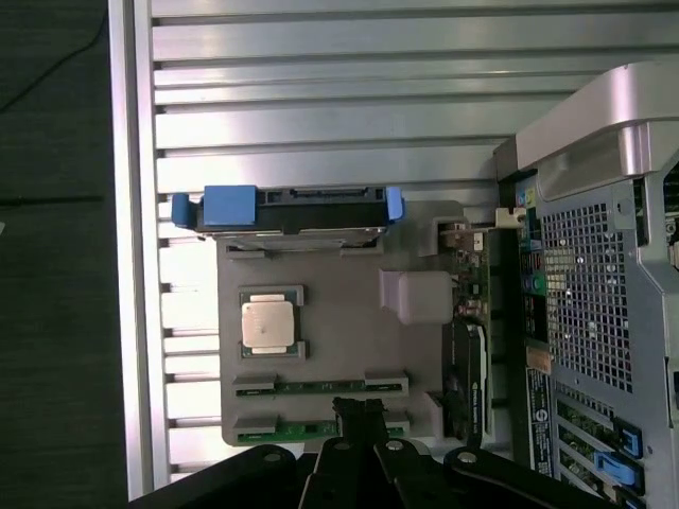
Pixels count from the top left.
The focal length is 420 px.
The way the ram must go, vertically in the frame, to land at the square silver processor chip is up.
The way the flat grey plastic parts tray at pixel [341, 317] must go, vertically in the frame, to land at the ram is down.
